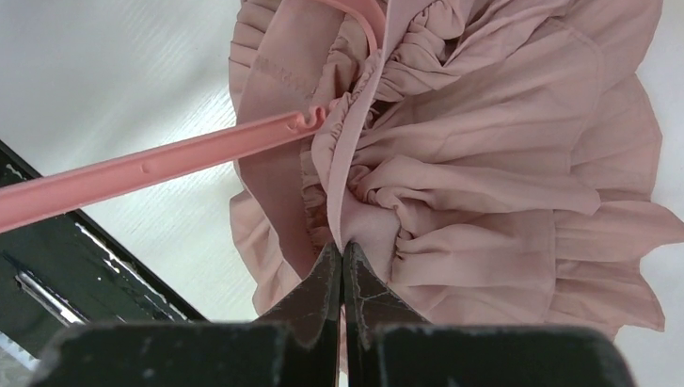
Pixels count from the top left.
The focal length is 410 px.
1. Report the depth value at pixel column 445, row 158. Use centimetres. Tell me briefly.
From the viewpoint of this photo, pixel column 445, row 158 is 23.4cm away.
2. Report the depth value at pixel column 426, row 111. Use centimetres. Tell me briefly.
From the viewpoint of this photo, pixel column 426, row 111 is 24.1cm away.
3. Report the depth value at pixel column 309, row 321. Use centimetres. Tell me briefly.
From the viewpoint of this photo, pixel column 309, row 321 is 7.8cm away.
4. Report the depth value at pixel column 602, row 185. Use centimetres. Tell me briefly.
From the viewpoint of this photo, pixel column 602, row 185 is 28.5cm away.
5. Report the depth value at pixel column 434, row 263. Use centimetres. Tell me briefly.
From the viewpoint of this photo, pixel column 434, row 263 is 22.3cm away.
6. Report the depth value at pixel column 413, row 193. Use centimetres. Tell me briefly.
From the viewpoint of this photo, pixel column 413, row 193 is 21.9cm away.
